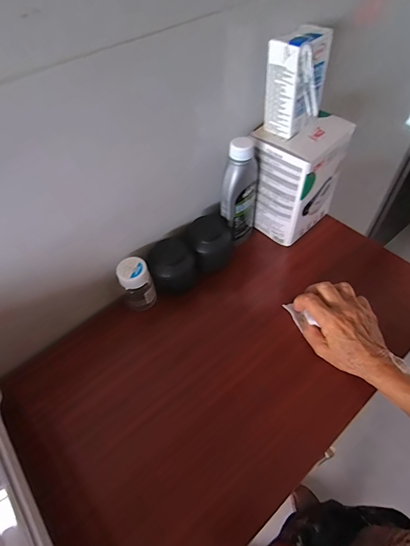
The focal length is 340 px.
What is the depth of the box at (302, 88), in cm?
42.5
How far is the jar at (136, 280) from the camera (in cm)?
46.5
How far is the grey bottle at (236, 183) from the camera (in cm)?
49.2
